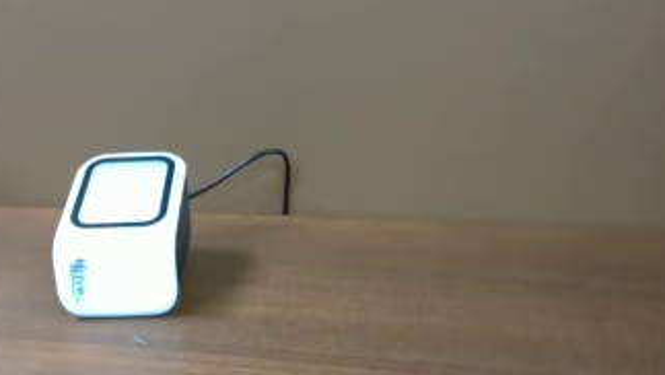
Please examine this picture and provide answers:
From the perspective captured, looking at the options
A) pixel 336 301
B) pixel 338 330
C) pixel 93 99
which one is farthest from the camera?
pixel 93 99

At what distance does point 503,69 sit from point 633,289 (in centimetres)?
20.6

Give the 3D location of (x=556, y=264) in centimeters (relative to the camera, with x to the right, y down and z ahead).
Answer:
(18.1, 6.3, 54.7)

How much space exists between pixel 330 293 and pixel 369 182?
155 millimetres

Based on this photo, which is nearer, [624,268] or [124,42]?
[624,268]

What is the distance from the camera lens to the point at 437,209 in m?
0.634

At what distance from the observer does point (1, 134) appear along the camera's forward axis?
2.172 ft

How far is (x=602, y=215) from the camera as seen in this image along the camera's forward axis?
61.5 centimetres

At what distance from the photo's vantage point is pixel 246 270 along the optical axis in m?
0.546

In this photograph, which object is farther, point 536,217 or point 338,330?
point 536,217

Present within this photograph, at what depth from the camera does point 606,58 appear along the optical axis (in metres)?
0.566

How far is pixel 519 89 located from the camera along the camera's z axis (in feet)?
1.916

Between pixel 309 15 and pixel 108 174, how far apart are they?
0.707ft

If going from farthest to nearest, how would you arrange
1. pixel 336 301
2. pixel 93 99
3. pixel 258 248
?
pixel 93 99 → pixel 258 248 → pixel 336 301

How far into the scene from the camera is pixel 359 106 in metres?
0.606

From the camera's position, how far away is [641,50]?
0.561 meters

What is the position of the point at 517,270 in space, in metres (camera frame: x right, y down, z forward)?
(0.147, 0.067, 0.536)

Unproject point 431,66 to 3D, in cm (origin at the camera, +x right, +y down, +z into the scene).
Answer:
(8.3, -10.1, 58.5)

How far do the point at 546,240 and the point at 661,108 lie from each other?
141mm

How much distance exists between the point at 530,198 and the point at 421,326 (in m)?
0.212

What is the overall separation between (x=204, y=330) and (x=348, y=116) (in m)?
0.244

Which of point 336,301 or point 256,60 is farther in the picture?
point 256,60

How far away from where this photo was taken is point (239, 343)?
17.54 inches
